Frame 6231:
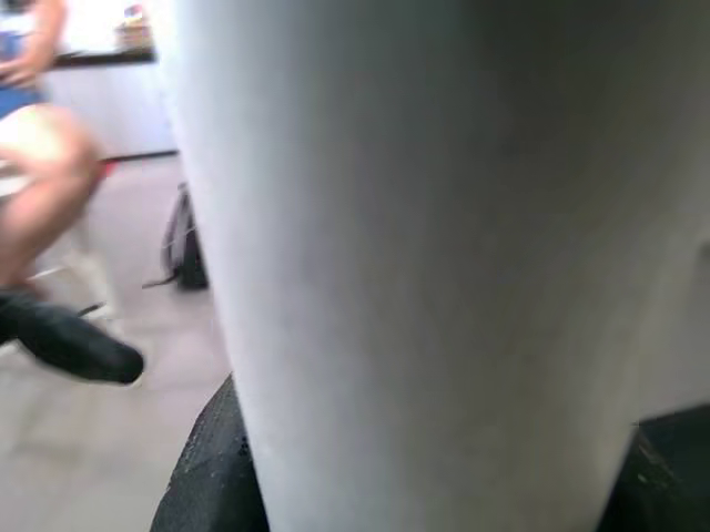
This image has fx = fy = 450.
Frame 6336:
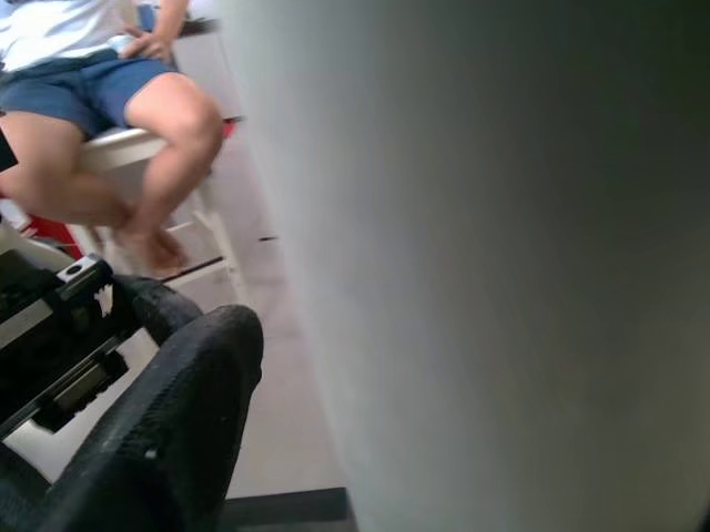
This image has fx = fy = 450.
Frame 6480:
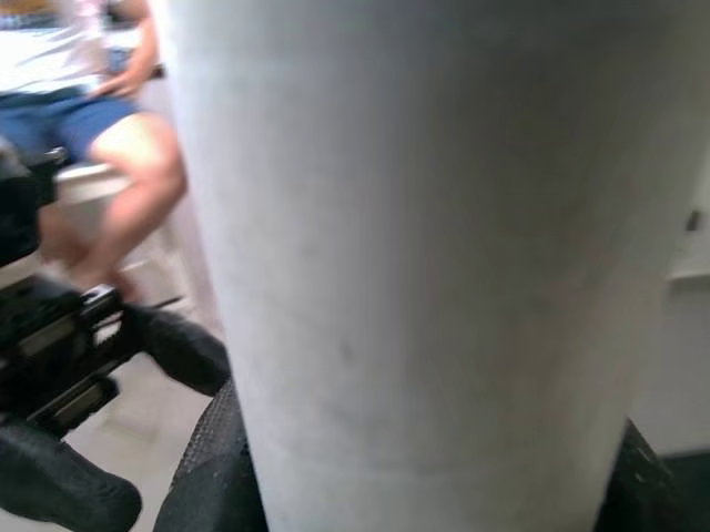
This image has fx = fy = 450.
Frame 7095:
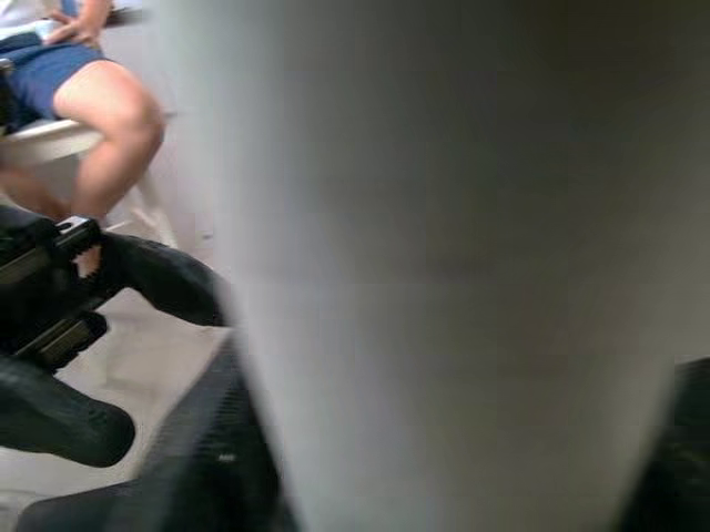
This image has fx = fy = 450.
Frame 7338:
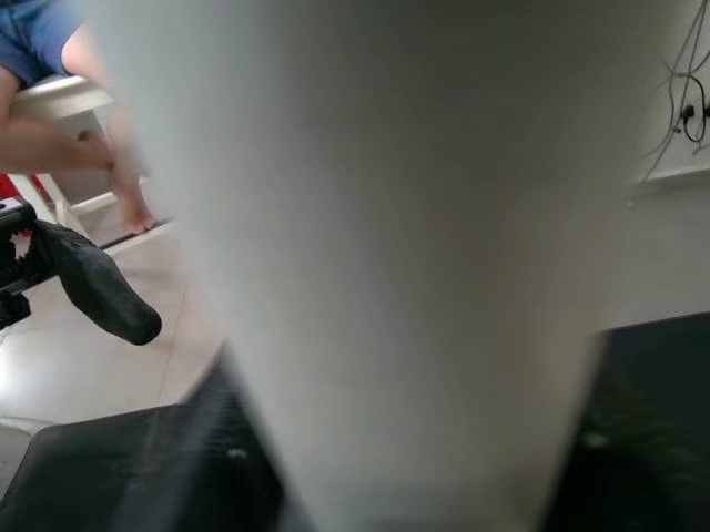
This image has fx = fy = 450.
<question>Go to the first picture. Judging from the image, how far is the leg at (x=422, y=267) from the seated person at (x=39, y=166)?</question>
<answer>40.9 inches.</answer>
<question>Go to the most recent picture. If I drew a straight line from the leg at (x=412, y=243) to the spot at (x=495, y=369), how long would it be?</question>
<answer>0.9 inches.</answer>
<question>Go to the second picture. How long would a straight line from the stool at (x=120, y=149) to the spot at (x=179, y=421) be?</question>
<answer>40.2 inches.</answer>
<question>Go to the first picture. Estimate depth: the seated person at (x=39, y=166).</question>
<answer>33.5 inches.</answer>
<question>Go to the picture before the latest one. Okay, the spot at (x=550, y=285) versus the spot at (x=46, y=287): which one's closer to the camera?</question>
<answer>The spot at (x=550, y=285).</answer>
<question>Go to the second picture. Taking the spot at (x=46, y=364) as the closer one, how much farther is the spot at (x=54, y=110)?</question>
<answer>27.8 inches.</answer>
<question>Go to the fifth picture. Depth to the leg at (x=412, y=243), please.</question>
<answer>2.0 inches.</answer>
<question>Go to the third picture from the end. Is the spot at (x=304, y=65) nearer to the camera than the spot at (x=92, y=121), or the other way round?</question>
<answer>The spot at (x=304, y=65).</answer>
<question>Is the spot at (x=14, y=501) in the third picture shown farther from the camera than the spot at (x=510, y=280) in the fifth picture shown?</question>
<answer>Yes.</answer>
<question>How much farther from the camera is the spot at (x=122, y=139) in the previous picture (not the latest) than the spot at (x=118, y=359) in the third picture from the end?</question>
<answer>27.0 inches.</answer>
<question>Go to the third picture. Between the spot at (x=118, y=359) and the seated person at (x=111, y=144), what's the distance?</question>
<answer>32.4 inches.</answer>
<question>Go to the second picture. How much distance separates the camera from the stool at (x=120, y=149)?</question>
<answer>36.4 inches.</answer>
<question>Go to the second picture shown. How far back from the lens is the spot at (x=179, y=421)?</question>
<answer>2.5 inches.</answer>
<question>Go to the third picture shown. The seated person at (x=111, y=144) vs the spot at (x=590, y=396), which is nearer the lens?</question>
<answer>The spot at (x=590, y=396).</answer>
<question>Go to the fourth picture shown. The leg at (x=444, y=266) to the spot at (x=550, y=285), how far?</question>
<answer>0.5 inches.</answer>
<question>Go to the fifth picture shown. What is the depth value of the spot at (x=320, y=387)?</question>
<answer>2.5 inches.</answer>
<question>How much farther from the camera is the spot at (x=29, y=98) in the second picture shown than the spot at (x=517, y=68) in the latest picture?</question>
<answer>32.1 inches.</answer>
